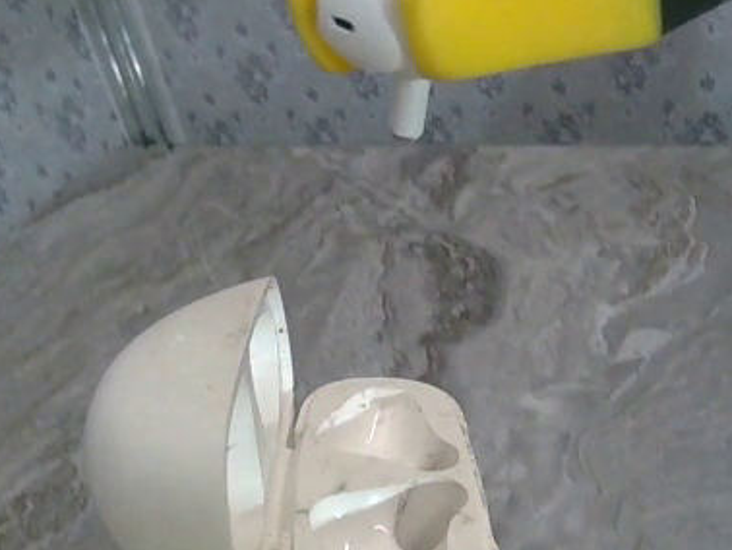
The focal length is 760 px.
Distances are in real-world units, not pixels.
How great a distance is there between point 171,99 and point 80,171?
0.407ft

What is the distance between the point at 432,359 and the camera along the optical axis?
0.416 metres

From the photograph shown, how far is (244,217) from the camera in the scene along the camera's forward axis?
1.932 ft

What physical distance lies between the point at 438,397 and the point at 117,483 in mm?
42

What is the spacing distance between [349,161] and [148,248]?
0.583ft

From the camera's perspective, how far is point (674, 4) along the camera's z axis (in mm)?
116

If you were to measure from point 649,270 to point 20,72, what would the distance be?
549mm

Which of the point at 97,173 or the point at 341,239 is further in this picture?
the point at 97,173

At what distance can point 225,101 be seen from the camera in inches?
30.84

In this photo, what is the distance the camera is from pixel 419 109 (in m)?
0.126

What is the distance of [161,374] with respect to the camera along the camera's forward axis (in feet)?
0.225

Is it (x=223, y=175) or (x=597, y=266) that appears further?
(x=223, y=175)

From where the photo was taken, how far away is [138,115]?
802mm

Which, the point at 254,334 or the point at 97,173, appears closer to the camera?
the point at 254,334

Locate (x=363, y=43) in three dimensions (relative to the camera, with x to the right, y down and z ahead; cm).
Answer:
(0.0, -3.2, 11.0)

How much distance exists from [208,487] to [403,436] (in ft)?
0.112

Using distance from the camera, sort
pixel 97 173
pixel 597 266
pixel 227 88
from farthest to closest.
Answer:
pixel 227 88 > pixel 97 173 > pixel 597 266

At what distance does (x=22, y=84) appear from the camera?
68.1cm

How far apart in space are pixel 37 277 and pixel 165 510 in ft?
1.834

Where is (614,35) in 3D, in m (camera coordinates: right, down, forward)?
(0.036, -0.034, 0.113)

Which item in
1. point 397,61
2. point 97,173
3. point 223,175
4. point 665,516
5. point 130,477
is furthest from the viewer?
point 97,173

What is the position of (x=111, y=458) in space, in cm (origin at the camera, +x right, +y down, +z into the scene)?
(-2.2, 1.6, 6.4)

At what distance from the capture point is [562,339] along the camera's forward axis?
411 millimetres
